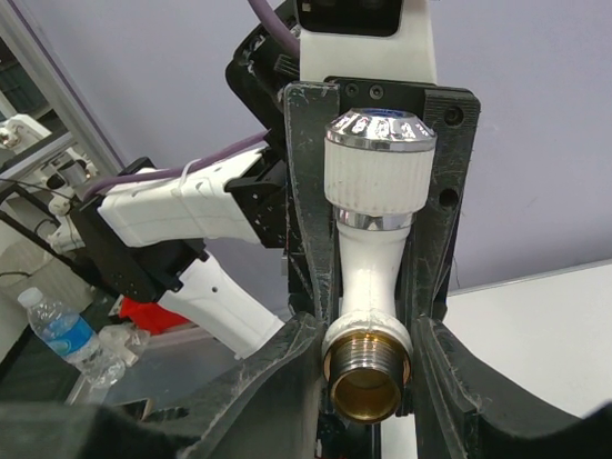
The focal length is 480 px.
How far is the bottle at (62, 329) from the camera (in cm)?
84.7
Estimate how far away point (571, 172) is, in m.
0.72
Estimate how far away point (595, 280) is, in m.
0.77
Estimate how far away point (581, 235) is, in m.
0.80
